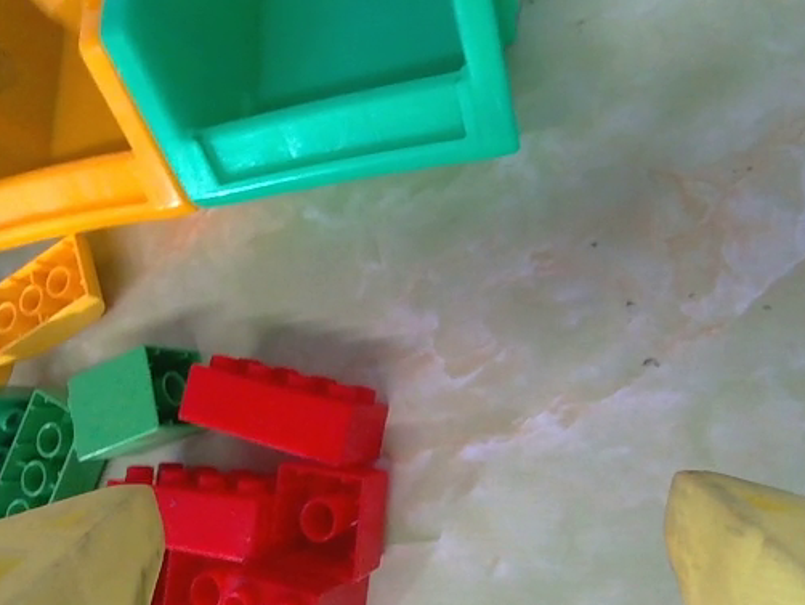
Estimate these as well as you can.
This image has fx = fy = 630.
- Is a small leftward camera yaw a good way to centre the orange bin at (2, 130)?
= yes
- Which vertical rule-of-thirds line is the orange bin at (2, 130) nearer to: left or right?
= left
